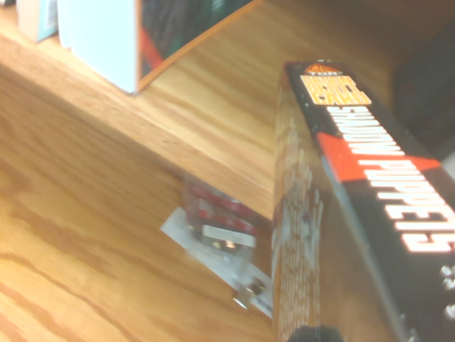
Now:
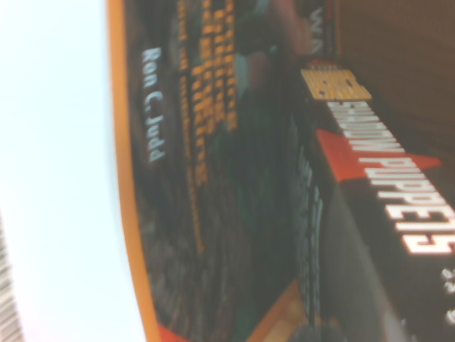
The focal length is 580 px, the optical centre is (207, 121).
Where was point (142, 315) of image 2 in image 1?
[134, 18]
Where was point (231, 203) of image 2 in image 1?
out of view
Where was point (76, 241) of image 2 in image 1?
out of view
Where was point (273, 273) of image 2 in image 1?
[193, 25]
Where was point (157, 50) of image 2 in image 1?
out of view
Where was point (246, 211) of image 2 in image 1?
out of view
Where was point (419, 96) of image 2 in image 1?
out of view
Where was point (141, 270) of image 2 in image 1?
out of view
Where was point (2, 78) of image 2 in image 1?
out of view
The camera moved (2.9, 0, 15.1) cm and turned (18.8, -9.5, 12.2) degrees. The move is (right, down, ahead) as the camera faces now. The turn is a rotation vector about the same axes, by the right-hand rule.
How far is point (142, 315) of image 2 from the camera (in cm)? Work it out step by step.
In image 1: (134, 18)
Lens distortion: small
Without the rotation = (134, 18) rotated by (-18.8, 9.5, -12.2) degrees = (231, 216)
Shift in y = 216 - 315 = -99 px
Pixels from centre = 216 - 121 = 95 px
Depth = (focal length × move down - pixels from centre × move ahead) / shift = (580 × 0 - 95 × 15.1) / (-99) = (0 - 1434.5) / (-99) = -1434.5 / (-99) = 14.5 cm
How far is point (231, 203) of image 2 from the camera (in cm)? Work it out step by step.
In image 1: out of view, so can't triangulate
Depth by eye ≈ 19.6 cm
